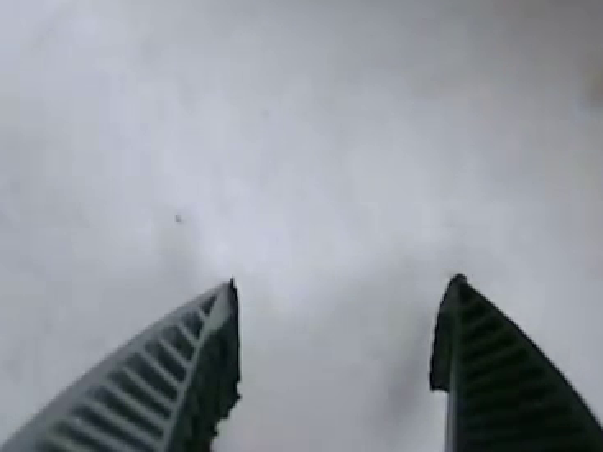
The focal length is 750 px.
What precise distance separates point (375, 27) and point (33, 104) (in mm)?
72

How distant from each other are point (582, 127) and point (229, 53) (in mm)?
64

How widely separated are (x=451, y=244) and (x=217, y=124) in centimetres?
4.9

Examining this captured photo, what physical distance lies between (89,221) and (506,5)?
0.289 ft

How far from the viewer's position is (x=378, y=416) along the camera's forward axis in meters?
0.14

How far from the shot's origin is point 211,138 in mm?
142

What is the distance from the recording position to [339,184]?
0.14m

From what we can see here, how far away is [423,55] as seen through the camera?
0.13 meters

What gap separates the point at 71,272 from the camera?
0.487 ft

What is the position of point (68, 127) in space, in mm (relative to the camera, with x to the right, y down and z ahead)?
(-47, -20, 149)

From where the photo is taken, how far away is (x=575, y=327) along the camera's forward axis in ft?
0.42

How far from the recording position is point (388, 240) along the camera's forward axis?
134mm

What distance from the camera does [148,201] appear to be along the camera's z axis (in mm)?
145

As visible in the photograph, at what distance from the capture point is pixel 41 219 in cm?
15.0

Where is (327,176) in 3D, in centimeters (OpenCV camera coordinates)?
(0.5, -0.9, 13.6)

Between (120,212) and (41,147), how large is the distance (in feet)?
0.07

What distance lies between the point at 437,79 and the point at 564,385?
5.7cm

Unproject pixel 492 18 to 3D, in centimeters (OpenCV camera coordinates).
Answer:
(3.3, -3.6, 12.9)
